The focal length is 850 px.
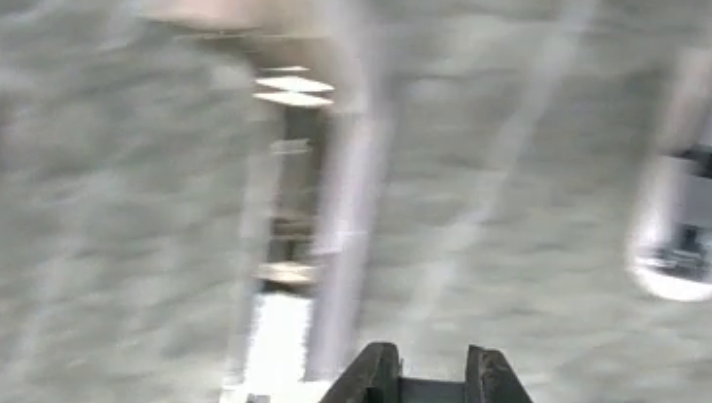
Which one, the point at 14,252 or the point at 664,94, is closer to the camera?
the point at 664,94

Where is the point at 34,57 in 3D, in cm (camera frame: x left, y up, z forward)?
(9.0, 4.0, 25.7)

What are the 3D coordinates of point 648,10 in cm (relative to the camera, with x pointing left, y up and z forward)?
(-7.8, 5.1, 21.9)

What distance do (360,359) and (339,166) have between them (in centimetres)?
8.0

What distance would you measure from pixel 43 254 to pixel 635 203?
176mm

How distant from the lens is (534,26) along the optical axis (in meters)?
0.226

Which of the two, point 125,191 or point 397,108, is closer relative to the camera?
point 397,108

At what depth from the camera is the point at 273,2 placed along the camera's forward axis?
0.136 m

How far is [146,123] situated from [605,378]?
15.2 centimetres

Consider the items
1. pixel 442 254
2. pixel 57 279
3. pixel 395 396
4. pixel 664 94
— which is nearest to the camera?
pixel 395 396

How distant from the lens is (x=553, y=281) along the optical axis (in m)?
0.236

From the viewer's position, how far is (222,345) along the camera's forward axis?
0.261 meters

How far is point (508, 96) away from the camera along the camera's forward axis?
0.231 m

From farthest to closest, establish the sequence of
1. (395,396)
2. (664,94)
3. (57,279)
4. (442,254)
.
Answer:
(57,279)
(442,254)
(664,94)
(395,396)

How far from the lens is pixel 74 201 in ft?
0.862

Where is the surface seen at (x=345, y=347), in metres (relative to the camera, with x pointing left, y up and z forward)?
(0.003, -0.043, 0.250)

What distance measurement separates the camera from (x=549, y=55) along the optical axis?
227 millimetres

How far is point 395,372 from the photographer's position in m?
0.152

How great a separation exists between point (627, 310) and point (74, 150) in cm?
16.7

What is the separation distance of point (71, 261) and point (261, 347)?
6.7 centimetres

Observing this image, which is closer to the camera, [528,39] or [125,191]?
[528,39]

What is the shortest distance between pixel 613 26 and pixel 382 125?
0.068 metres

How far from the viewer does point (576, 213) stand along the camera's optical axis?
9.13 inches
